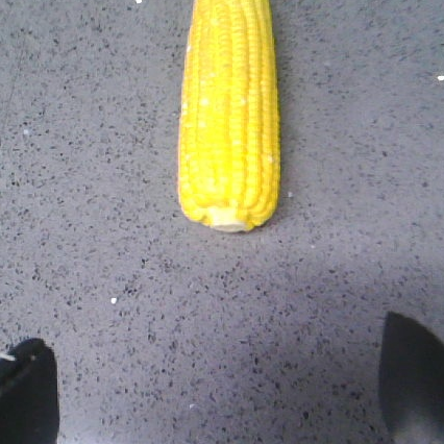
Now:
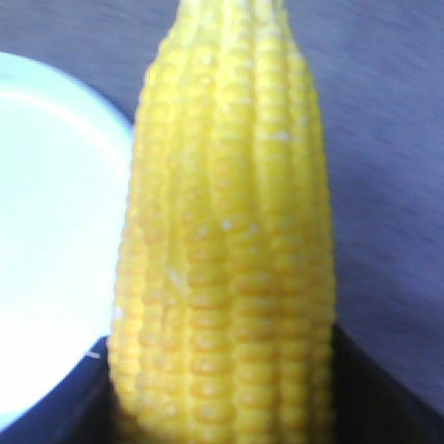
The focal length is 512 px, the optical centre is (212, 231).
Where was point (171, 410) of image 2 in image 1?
moved
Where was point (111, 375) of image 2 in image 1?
moved
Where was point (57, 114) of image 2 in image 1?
out of view
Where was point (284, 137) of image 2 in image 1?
out of view
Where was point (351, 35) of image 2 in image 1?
out of view
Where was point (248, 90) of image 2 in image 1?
out of view
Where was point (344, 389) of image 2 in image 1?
on the gripper
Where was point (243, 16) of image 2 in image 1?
out of view
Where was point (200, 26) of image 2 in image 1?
out of view
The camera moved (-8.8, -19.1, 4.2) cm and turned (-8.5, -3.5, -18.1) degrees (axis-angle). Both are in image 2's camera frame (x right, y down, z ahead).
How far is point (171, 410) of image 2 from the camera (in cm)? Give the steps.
Same point in image 1: it moved, so can't triangulate
Depth ≈ 8.3 cm
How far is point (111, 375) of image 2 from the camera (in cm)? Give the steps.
Same point in image 1: it moved, so can't triangulate
Depth ≈ 9.2 cm
